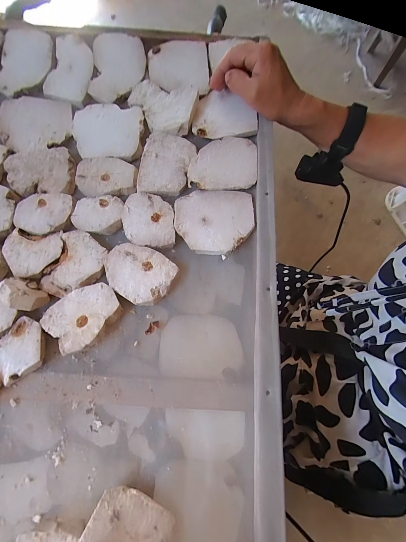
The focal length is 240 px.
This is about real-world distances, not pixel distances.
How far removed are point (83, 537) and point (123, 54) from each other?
544mm

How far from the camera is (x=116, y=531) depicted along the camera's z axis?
19.4 centimetres

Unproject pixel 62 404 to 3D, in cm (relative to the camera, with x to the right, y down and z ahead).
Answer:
(-13.6, 12.8, 23.2)

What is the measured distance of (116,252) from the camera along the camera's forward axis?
10.98 inches

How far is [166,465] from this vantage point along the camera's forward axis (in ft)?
0.834

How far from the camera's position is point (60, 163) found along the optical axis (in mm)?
323

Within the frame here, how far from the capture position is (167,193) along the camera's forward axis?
314 mm

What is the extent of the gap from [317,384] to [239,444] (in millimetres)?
149

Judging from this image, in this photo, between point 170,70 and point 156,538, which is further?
point 170,70

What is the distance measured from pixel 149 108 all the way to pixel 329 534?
945 mm

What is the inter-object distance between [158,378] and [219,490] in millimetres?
135

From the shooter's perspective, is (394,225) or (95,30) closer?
(95,30)

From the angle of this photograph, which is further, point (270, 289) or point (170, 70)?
point (170, 70)

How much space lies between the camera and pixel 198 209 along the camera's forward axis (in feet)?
0.977

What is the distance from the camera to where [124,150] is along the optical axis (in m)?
0.328

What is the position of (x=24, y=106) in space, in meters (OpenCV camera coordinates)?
(-0.252, -0.232, 0.342)

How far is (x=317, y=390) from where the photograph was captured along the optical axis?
0.339 metres

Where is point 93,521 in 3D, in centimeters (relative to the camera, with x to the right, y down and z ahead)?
(-8.7, 20.0, 19.3)

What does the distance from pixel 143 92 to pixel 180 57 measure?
0.256 feet

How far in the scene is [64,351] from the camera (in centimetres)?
23.7

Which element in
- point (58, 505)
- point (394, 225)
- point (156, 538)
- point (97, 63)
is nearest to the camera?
point (156, 538)

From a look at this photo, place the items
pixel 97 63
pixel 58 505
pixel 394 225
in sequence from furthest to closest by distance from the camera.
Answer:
pixel 394 225 > pixel 97 63 > pixel 58 505

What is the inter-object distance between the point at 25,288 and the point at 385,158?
0.469 meters
